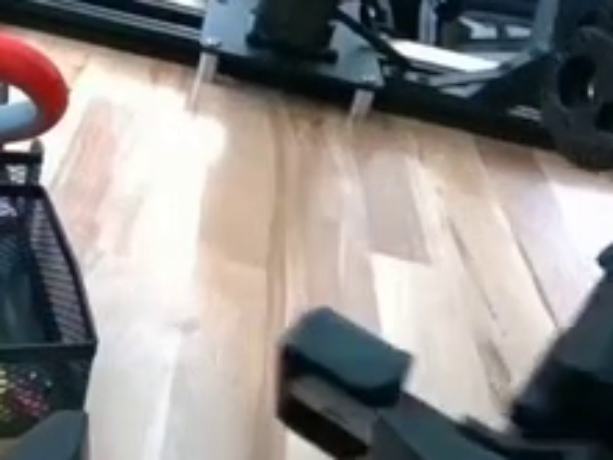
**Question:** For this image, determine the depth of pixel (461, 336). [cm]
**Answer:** 41.9 centimetres.

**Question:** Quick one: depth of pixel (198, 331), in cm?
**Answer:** 36.4 centimetres.

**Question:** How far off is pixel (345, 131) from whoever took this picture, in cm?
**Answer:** 59.5 centimetres.

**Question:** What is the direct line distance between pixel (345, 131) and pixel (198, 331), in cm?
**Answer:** 26.2 centimetres.

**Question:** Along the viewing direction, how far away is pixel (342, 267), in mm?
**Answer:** 443 millimetres.

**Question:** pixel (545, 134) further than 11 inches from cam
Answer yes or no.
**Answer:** Yes.

